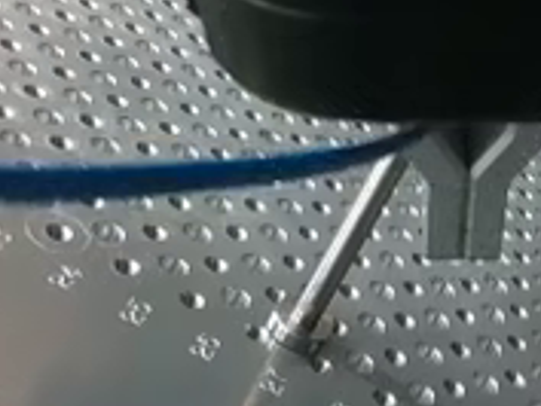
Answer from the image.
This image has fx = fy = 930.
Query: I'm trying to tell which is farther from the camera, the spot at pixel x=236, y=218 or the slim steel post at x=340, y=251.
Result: spot at pixel x=236, y=218
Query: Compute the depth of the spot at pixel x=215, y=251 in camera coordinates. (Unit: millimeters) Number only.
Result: 283
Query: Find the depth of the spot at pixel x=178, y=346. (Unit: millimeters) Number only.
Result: 244
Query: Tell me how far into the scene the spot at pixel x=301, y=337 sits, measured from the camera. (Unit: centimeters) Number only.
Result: 25.9
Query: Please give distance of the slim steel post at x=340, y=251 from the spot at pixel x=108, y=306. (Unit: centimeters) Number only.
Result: 6.1
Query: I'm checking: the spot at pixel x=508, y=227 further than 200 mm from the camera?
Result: yep
